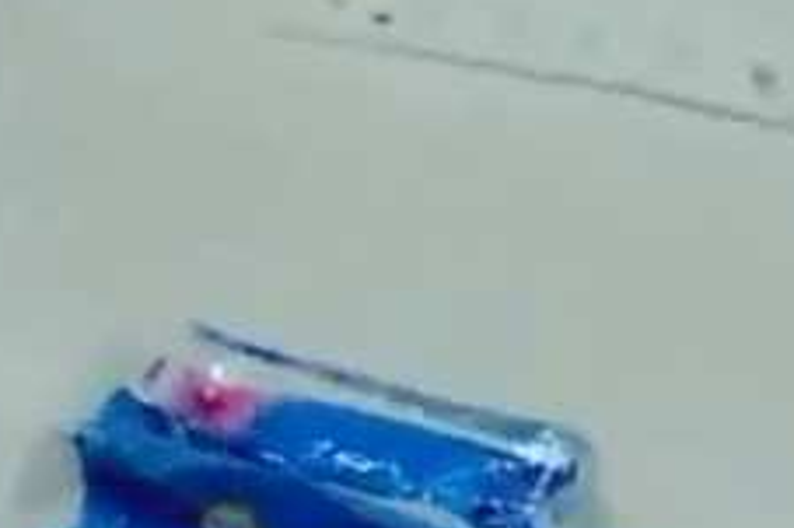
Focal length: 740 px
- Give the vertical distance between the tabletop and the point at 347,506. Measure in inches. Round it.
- Measured up from the tabletop, the point at 347,506 is at 1 inch.
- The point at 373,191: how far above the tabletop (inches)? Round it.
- Measured up from the tabletop, the point at 373,191 is at 0 inches.
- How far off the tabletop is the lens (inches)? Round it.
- The lens's height over the tabletop is 8 inches.
